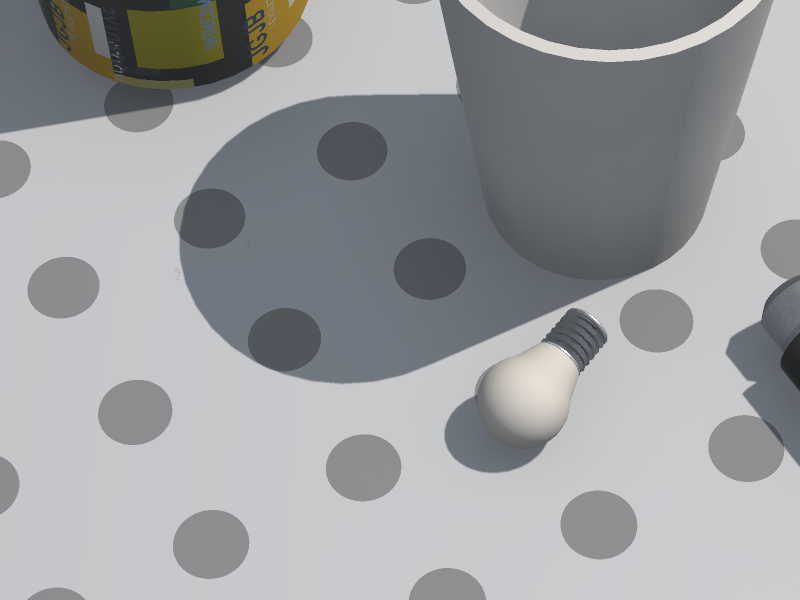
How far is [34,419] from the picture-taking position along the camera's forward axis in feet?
2.14

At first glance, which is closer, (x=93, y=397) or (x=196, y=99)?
(x=93, y=397)

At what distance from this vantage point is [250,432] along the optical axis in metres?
0.65

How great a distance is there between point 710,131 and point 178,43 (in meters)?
0.14

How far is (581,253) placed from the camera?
654mm

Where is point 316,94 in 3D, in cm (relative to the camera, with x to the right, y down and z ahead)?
(-2.1, -5.1, 69.7)

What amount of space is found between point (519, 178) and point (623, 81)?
0.06 m

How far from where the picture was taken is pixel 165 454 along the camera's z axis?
0.65m

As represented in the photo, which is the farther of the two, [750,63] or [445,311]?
[445,311]

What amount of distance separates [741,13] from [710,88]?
0.079ft

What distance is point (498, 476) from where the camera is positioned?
0.64m

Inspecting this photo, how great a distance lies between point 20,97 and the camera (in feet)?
2.30

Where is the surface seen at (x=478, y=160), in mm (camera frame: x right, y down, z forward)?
(18, -33, 652)

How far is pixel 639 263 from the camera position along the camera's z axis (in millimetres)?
662

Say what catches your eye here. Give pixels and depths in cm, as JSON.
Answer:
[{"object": "bulb", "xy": [539, 383], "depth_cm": 62.9}]

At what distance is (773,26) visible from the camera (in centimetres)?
70.3

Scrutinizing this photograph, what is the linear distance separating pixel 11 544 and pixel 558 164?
151mm

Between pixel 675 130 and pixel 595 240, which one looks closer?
pixel 675 130
